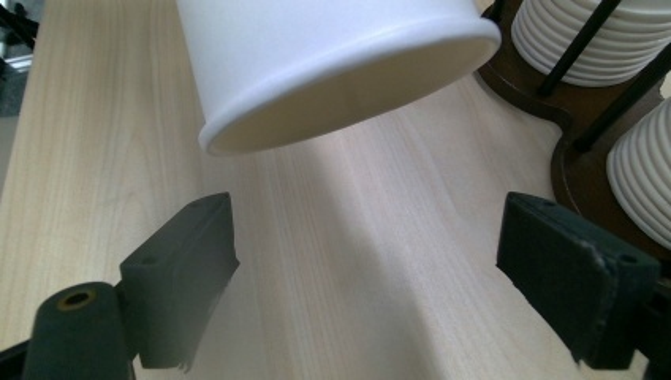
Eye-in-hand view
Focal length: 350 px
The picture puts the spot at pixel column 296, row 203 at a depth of 17.7 centimetres.
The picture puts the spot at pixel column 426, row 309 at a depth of 15.0 centimetres.
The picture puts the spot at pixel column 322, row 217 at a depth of 17.3 centimetres.
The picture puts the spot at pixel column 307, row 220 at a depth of 17.2 centimetres.
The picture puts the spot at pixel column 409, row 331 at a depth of 14.6 centimetres.
